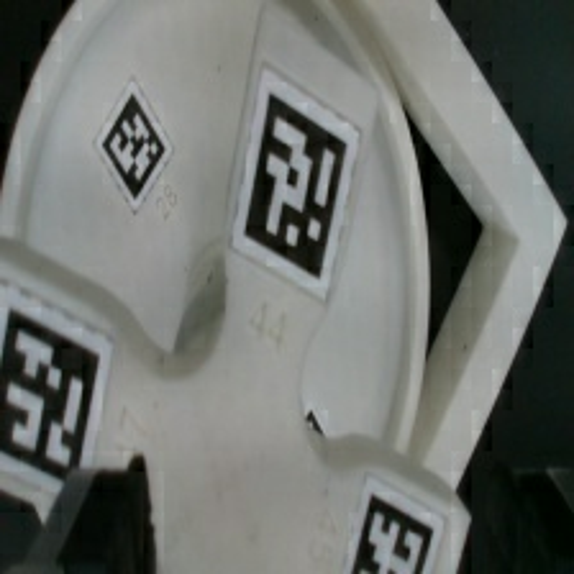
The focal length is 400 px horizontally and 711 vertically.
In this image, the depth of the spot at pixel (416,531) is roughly 11.1cm.
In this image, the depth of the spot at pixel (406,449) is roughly 21.4cm.
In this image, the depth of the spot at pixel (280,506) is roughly 10.3cm.
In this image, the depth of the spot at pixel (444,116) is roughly 18.6cm.
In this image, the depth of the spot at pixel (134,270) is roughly 19.6cm.
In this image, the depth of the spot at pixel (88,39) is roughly 17.7cm.
